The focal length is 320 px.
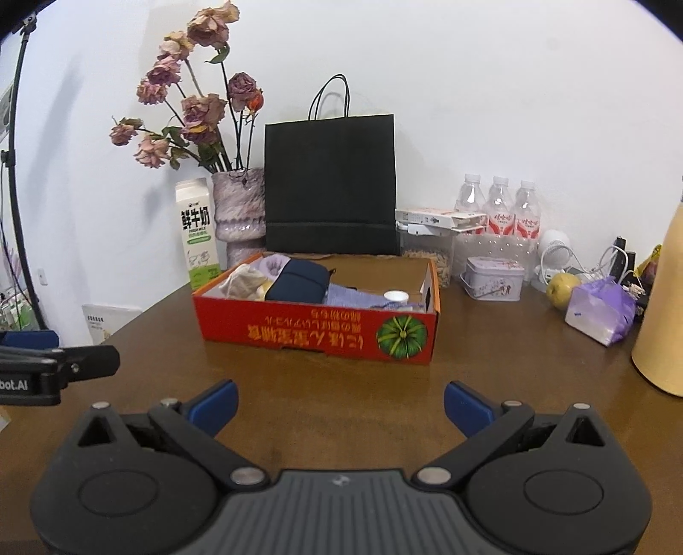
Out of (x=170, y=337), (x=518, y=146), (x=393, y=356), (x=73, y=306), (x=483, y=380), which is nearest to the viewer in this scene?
(x=483, y=380)

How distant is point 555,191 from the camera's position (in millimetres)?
550

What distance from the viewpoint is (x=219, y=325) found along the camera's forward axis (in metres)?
0.423

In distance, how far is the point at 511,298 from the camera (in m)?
0.541

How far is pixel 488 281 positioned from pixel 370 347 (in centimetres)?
29.3

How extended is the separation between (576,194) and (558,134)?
14.2cm

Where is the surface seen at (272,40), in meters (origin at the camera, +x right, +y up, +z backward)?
(-0.164, 0.622, -0.526)

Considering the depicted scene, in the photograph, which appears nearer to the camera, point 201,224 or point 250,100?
point 250,100

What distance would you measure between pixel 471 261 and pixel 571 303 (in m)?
0.207

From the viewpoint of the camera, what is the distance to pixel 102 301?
970 mm

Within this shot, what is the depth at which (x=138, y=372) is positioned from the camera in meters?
0.364

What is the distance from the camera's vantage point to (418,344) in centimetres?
36.5

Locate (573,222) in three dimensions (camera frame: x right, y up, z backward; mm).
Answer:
(528, 197, -565)

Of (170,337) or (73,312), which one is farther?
(73,312)

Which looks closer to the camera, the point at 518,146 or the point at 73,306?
the point at 518,146

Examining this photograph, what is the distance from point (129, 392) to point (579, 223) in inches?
35.41

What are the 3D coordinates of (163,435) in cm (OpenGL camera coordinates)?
(-4.7, -3.3, -6.9)

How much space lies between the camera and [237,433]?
28.0 cm

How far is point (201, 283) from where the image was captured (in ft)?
2.090

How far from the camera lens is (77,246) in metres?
0.893

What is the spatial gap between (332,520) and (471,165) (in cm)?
68.6

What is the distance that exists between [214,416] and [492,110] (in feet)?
2.324

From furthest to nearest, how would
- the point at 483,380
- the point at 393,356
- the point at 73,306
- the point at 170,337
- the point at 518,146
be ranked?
the point at 73,306 > the point at 518,146 > the point at 170,337 > the point at 393,356 > the point at 483,380
